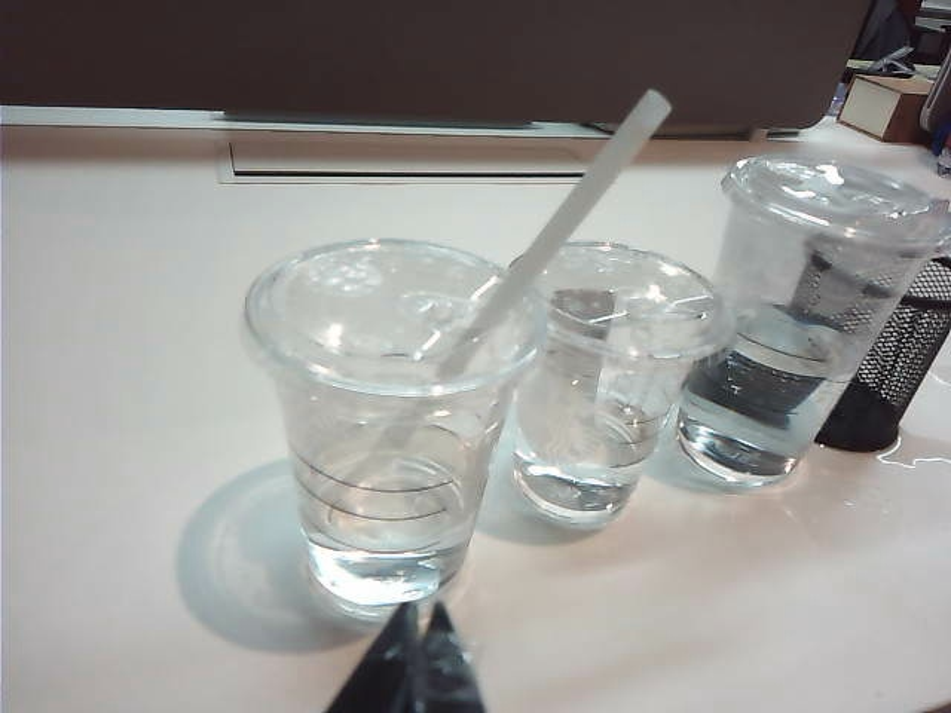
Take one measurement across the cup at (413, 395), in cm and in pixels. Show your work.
Physical span ≈ 12.8 cm
Edge pixels: (371, 241), (460, 563)
Apparent span = √((460 - 371)² + (563 - 241)²) = 334 px
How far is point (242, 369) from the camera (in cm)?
37.9
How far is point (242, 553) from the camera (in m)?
0.279
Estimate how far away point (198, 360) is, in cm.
38.0
